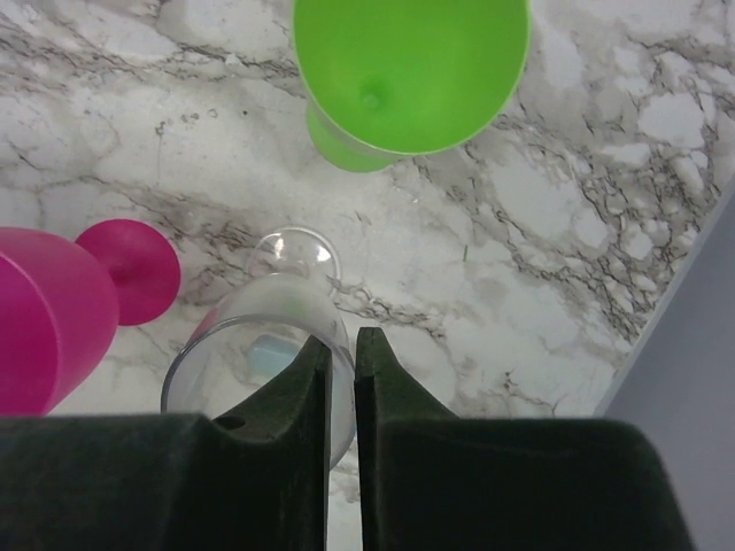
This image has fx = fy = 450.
Of the spot at (x=555, y=405) and the spot at (x=32, y=354), the shallower in depth is the spot at (x=32, y=354).
Relative to the camera, the spot at (x=594, y=411) is deeper than the spot at (x=173, y=114) by 82 mm.
In camera coordinates, the spot at (x=526, y=208) has a depth of 340 mm.
In camera coordinates, the spot at (x=536, y=242) has a depth of 346 mm.
The depth of the spot at (x=618, y=139) is 340 mm.
Taking depth into account, the spot at (x=536, y=242) and the spot at (x=526, y=208) are 28 mm apart.
